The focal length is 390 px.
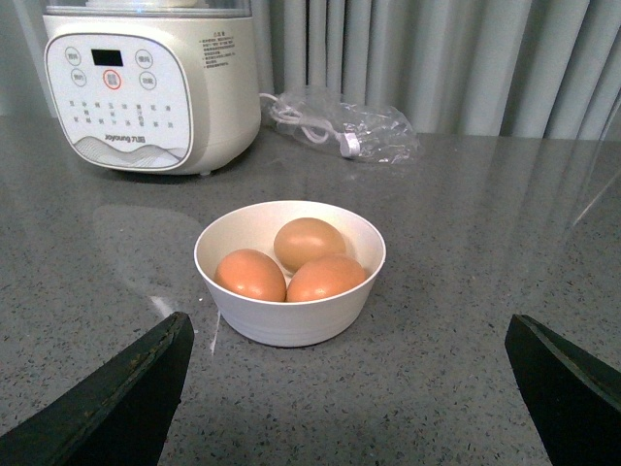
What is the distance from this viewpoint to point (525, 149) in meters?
0.571

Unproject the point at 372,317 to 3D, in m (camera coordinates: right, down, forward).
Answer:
(0.040, 0.053, 0.256)

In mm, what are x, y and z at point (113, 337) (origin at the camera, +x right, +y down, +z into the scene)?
(-123, 62, 237)

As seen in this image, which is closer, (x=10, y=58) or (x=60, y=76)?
(x=60, y=76)

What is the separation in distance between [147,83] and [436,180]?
0.331 m

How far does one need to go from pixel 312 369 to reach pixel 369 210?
0.209m

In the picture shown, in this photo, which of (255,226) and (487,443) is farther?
(255,226)

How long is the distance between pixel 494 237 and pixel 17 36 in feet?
2.533

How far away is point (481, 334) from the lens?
24.5cm

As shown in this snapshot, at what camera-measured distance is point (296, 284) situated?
0.226 metres

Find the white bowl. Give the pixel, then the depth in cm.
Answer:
(289,311), 19.7 cm

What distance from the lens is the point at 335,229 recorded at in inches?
10.91

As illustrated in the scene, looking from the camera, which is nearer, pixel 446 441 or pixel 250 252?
pixel 446 441

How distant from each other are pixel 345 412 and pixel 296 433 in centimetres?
2.8

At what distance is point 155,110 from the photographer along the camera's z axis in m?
0.378

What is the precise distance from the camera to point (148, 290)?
0.276m

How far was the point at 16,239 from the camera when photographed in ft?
1.094

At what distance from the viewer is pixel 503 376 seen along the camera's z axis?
0.217m
